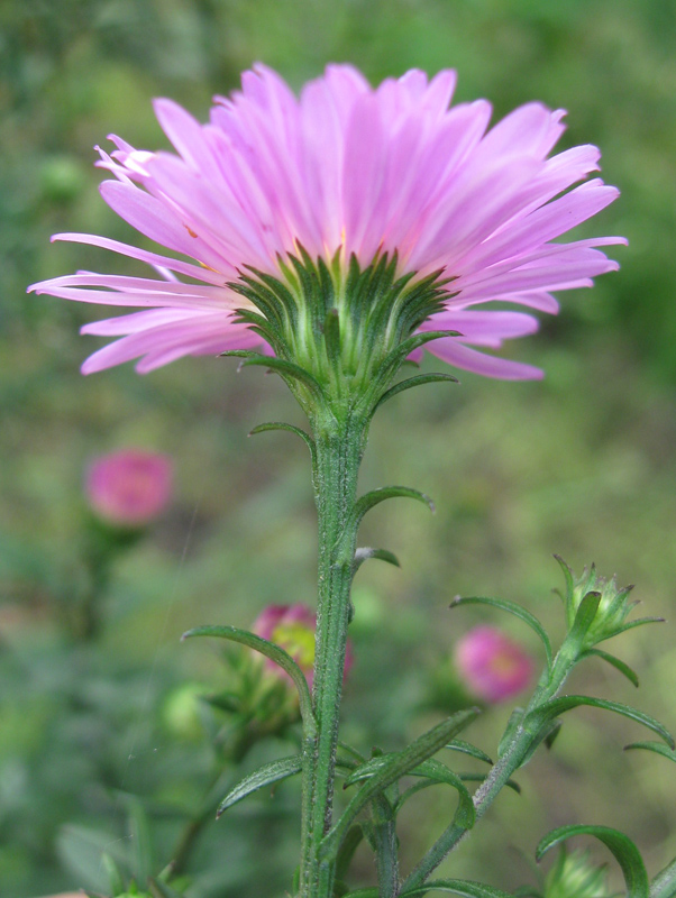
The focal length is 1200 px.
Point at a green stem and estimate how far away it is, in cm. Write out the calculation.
Pixel: (498, 769)
Edge pixels: (408, 890), (574, 650)
Span in the image = √((574 − 408)² + (890 − 650)²) = 292 px
Physical span ≈ 2.0 cm
Distance from the camera = focal length × physical span / span in the image = 1200 × 2.0 / 292 = 8.2 cm
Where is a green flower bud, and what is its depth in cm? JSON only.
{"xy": [606, 603], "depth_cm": 8.6}
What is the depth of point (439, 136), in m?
0.081
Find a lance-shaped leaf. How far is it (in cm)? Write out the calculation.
Pixel: (396, 772)
Edge pixels: (320, 846), (477, 708)
Span in the image = √((477 − 320)² + (846 − 708)²) = 209 px
Physical span ≈ 1.3 cm
Distance from the camera = focal length × physical span / span in the image = 1200 × 1.3 / 209 = 7.5 cm
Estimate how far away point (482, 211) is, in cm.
8.3
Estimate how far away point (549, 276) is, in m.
0.093
